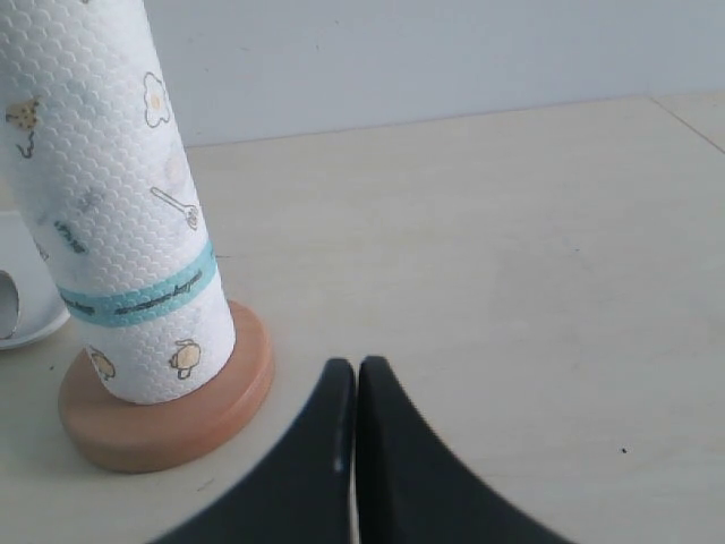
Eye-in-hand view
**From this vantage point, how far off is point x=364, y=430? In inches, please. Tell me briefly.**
The distance between the lens and point x=364, y=430 is 3.7 inches.

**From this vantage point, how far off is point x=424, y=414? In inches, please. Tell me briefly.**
The distance between the lens and point x=424, y=414 is 12.7 inches.

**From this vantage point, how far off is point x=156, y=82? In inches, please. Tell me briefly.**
The distance between the lens and point x=156, y=82 is 9.3 inches.

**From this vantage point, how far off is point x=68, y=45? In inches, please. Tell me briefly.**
The distance between the lens and point x=68, y=45 is 7.9 inches.

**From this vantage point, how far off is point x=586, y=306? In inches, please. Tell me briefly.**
The distance between the lens and point x=586, y=306 is 15.1 inches.

